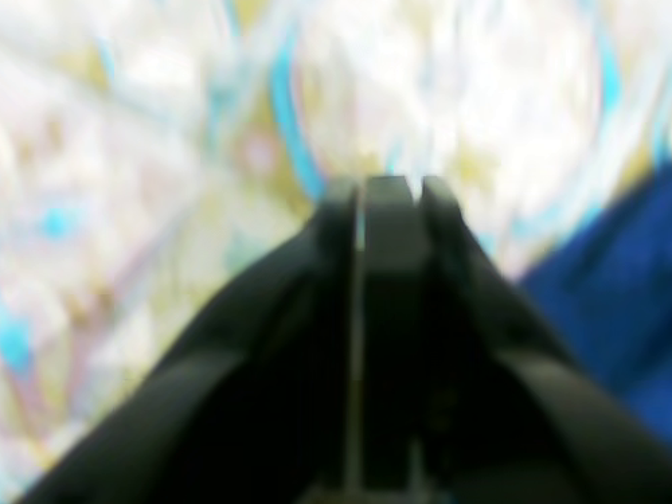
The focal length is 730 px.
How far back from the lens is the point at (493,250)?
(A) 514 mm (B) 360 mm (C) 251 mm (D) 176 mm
(D)
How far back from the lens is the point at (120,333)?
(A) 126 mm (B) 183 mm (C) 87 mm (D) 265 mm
(B)
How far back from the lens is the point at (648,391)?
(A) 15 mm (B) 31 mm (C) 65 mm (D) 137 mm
(D)
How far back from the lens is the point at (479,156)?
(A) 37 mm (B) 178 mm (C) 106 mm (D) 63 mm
(B)
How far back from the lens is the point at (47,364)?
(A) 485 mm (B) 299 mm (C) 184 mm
(C)
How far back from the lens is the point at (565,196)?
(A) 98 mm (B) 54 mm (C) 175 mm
(C)
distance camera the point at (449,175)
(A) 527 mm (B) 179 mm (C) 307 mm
(B)
